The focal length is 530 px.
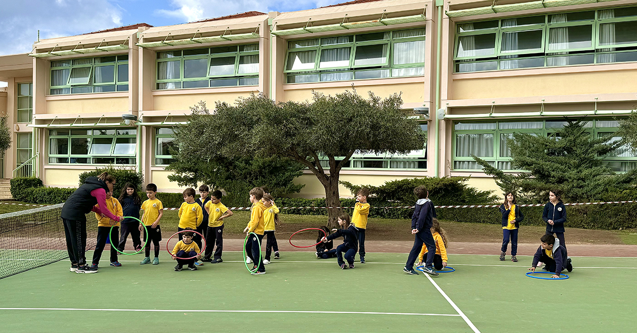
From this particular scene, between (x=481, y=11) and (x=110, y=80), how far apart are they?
18.6m

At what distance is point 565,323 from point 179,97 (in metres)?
22.5

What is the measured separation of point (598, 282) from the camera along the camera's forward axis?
365 inches

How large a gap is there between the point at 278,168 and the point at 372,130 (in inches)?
358

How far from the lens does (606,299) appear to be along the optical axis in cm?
789

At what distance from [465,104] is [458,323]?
15461mm

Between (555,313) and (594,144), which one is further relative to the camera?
(594,144)

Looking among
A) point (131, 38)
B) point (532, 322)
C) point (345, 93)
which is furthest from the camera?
point (131, 38)

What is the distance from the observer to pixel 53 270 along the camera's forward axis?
1018 cm

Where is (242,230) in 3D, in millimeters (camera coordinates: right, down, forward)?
(-2484, 2100, 17250)

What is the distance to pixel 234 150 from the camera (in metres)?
14.7

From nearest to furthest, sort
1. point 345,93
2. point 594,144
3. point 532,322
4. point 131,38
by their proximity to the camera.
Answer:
point 532,322 < point 345,93 < point 594,144 < point 131,38

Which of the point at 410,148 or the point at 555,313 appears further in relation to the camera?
the point at 410,148

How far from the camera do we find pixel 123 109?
2656 centimetres

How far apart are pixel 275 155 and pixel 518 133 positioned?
9.81 m

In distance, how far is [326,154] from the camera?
1443 centimetres

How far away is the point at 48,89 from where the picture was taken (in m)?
28.7

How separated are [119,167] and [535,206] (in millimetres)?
19420

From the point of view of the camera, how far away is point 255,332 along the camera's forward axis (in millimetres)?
6039

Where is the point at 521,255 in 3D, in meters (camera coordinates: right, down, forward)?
(4.87, 2.13, 12.60)

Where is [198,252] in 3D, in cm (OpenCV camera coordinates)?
(-245, 176, 1073)

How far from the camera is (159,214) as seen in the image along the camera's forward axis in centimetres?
1098

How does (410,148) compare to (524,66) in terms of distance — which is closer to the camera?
(410,148)
